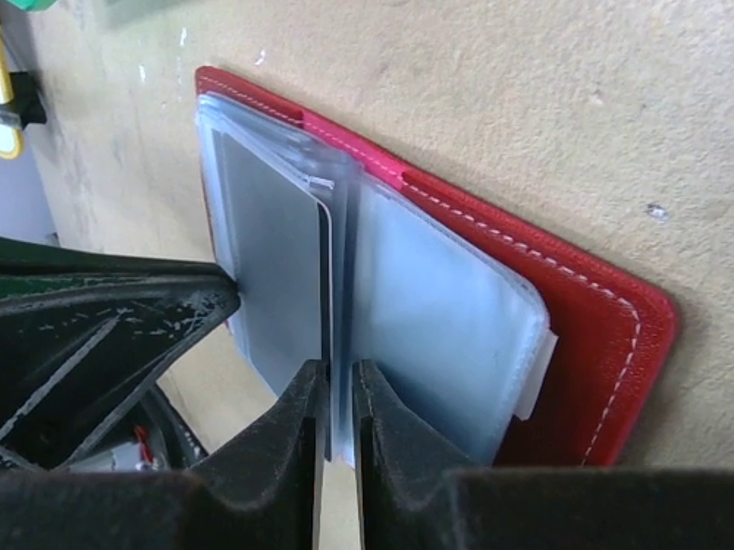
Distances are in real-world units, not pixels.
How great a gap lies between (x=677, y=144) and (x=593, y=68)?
0.017m

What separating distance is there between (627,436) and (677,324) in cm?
2.3

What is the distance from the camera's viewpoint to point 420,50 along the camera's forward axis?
11.4cm

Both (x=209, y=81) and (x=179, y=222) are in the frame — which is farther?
(x=179, y=222)

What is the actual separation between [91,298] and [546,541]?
0.148 m

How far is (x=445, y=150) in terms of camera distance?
0.115 meters

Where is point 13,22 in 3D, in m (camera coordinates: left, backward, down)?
(0.273, -0.441, -0.195)

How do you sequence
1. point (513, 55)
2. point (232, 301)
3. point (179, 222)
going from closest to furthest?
point (513, 55), point (232, 301), point (179, 222)

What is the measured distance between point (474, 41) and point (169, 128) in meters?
0.169

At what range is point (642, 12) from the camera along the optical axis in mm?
79

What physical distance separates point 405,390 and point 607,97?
76 millimetres

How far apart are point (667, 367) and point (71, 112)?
0.400m

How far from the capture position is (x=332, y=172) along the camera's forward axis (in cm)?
13.5

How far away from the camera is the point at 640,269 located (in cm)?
8.9

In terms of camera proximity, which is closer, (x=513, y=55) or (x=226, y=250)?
(x=513, y=55)

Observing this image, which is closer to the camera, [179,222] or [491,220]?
[491,220]

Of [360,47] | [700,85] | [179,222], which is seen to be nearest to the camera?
[700,85]

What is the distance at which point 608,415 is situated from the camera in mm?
98

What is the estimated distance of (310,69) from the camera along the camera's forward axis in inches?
5.69

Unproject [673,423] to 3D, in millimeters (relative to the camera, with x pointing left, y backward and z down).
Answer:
(-48, -91, 24)

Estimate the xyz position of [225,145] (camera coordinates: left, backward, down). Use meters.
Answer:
(0.041, -0.168, -0.037)

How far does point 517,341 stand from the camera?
0.103m

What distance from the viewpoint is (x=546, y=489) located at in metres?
0.034
